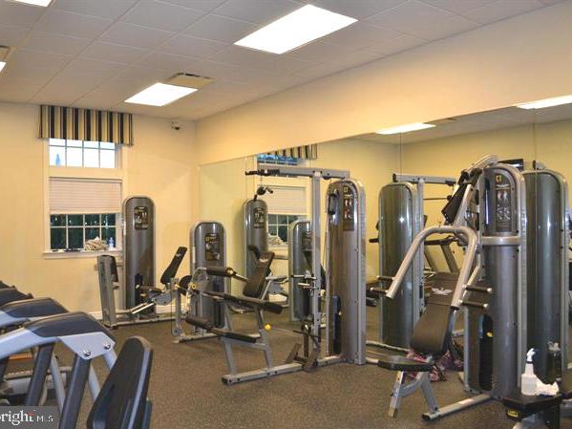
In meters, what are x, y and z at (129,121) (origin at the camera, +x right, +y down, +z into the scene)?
(-2.23, -1.32, 7.68)

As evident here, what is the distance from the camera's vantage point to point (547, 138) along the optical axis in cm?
405

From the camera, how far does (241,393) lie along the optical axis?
4.17 m

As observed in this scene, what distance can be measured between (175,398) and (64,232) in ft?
13.4

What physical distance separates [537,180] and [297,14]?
220 centimetres

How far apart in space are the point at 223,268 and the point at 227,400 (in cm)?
154

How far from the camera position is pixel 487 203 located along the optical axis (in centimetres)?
374

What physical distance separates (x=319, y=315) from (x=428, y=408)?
1331 millimetres

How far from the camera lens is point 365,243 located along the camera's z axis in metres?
4.81

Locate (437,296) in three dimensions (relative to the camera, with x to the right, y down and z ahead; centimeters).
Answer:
(100, 54, 357)

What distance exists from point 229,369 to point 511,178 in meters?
2.67

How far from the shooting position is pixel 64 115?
716 centimetres

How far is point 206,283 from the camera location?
18.9 ft

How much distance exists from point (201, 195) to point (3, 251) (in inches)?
107

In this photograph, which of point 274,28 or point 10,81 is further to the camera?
point 10,81

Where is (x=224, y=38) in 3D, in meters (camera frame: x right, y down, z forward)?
(-0.52, -1.50, 4.61)

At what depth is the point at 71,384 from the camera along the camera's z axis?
65.8 inches

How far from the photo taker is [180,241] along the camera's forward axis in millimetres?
8168

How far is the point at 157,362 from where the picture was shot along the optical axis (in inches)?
202

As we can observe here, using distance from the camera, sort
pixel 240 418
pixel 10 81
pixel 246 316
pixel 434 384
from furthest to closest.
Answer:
pixel 246 316 → pixel 10 81 → pixel 434 384 → pixel 240 418

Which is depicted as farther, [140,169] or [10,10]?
[140,169]

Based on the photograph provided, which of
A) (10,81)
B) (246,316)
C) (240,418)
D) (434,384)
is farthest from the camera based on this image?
(246,316)

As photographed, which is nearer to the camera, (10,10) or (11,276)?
(10,10)
